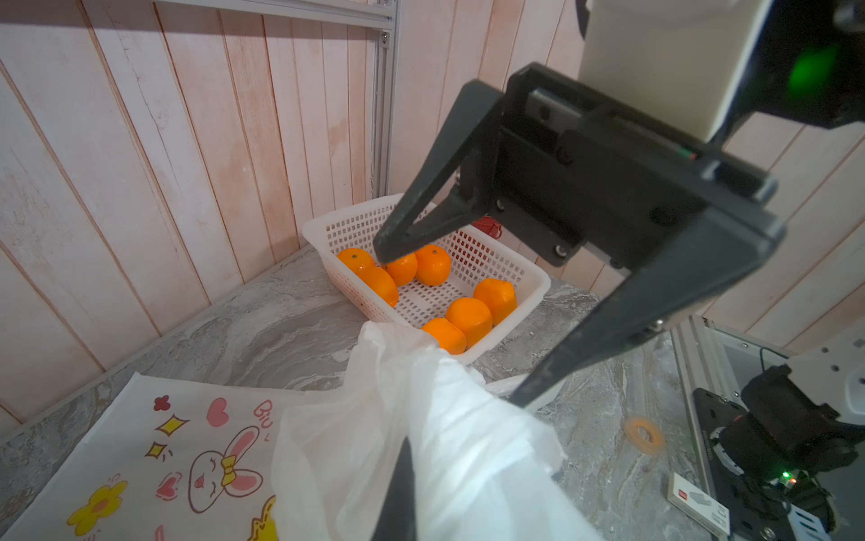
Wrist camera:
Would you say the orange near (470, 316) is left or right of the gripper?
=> I'd say right.
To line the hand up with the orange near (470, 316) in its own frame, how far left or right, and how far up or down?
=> It's 68 mm right and 167 mm down in the gripper's frame.
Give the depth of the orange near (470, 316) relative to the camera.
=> Close to 454 mm.
